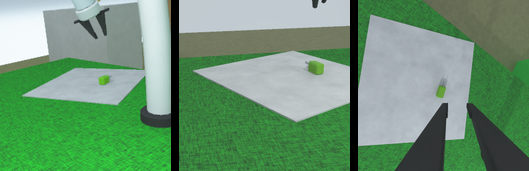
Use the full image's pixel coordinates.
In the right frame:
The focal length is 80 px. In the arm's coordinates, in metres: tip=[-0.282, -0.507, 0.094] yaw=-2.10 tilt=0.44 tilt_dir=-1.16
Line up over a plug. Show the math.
Plug: at (441, 90)
Going straight down, the gripper lands at: (441, 91)
Gap right in the picture ≈ -0.001 m
Gap up in the picture ≈ 0.004 m
Picture right, in the arm's axes = (cos(yaw), sin(yaw)) = (cos(-2.10), sin(-2.10)) = (-0.505, -0.863)
Picture up, in the arm's axes = (-sin(yaw), cos(yaw)) = (0.863, -0.505)
Move = gap right * picture right + gap up * picture up = -0.001 * (-0.505, -0.863) + 0.004 * (0.863, -0.505) = (0.004, -0.001) m
Target = tip + move = (-0.282, -0.507) + (0.004, -0.001) = (-0.278, -0.508) m
Length of the move = sqrt(0.004^2 + (-0.001)^2) = 0.004 m
Lined up to begin with (within 0.02 m)? 0.004 < 0.02, so yes
